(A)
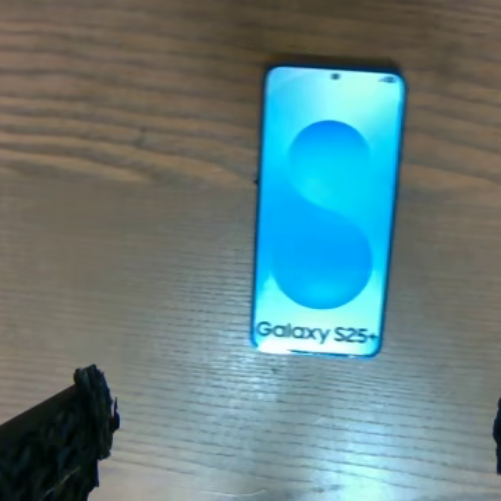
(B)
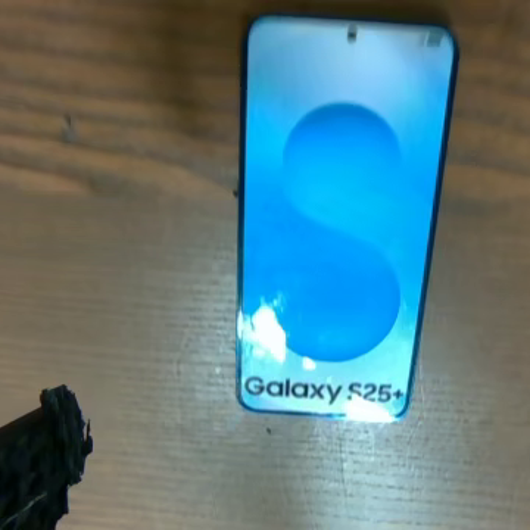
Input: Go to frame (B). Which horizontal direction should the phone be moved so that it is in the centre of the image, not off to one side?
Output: Left
